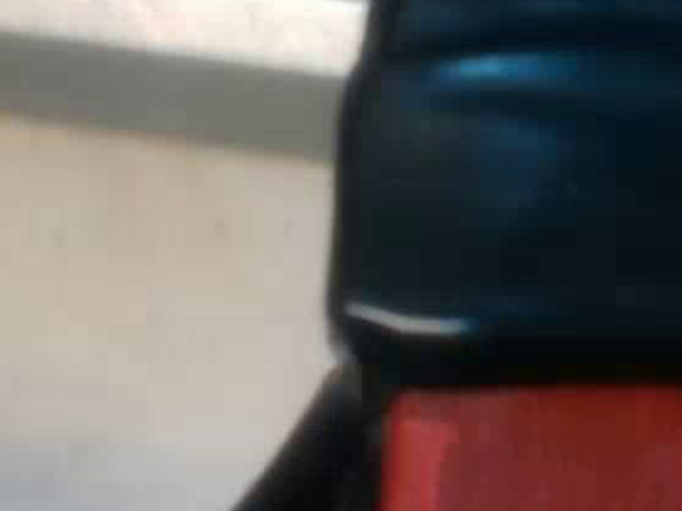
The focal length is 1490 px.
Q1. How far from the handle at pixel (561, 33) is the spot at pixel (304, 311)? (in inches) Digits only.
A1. 6.7

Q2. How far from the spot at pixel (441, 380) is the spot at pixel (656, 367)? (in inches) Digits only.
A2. 0.5

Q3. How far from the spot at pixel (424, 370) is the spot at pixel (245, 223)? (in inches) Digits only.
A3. 7.0

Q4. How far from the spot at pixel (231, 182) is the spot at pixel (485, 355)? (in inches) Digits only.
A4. 7.1

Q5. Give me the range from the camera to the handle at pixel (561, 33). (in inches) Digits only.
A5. 3.6

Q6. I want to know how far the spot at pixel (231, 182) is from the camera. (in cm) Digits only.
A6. 26.4

